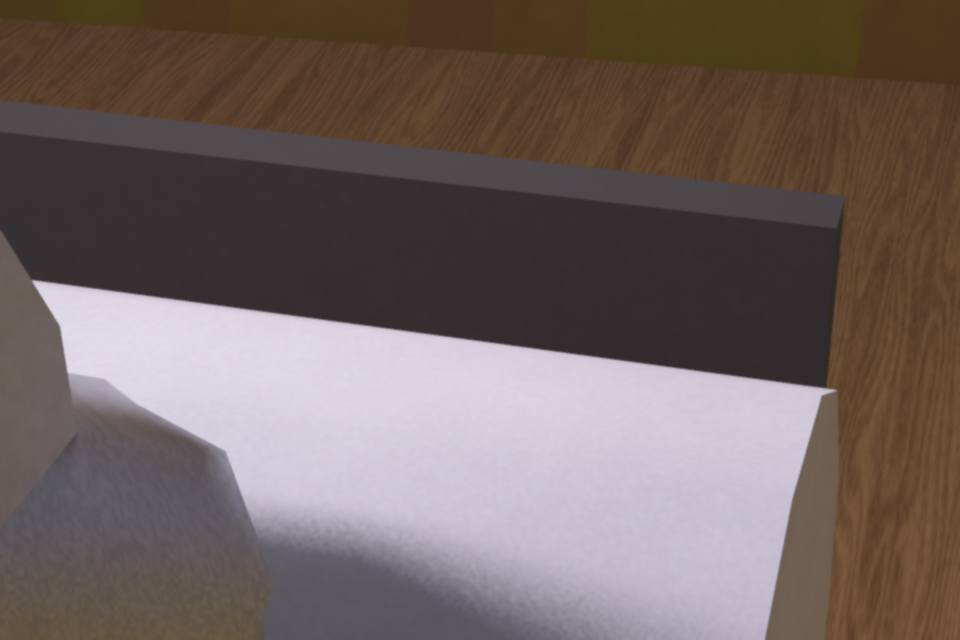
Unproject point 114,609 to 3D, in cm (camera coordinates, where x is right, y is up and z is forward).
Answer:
(-3.5, -2.8, 25.8)

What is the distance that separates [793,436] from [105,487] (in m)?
0.073

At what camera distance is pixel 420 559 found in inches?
10.74

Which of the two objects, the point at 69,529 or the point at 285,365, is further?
the point at 285,365

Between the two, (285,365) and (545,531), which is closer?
(545,531)

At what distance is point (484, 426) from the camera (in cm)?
28.6

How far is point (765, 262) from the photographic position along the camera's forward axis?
63.6 cm

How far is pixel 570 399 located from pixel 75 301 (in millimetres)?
60

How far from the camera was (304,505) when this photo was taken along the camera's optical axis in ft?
0.913

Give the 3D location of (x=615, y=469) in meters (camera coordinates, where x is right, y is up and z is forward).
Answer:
(0.014, -0.016, 0.278)

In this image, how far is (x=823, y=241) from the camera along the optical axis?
631 millimetres

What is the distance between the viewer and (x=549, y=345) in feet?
2.160

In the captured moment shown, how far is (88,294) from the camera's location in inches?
12.30

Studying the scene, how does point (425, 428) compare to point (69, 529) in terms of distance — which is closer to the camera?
point (69, 529)

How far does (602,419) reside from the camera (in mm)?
288

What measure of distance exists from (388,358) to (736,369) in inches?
14.10

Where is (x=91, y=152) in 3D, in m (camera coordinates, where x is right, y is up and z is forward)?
(-0.096, 0.041, 0.664)

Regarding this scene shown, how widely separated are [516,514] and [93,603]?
0.045 meters

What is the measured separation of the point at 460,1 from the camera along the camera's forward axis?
12.096ft

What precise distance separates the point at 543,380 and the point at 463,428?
1.4 cm

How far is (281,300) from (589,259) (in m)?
0.080
